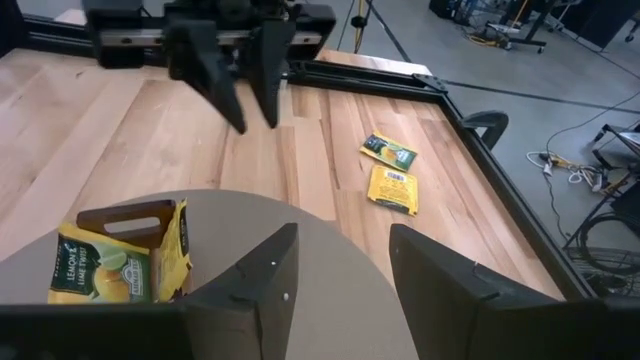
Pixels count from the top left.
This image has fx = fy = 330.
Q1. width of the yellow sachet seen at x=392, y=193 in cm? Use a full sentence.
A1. The width across the yellow sachet seen at x=392, y=193 works out to 6.5 cm.

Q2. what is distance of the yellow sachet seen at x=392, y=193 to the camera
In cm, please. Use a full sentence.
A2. In camera coordinates, the yellow sachet seen at x=392, y=193 has a depth of 42.0 cm.

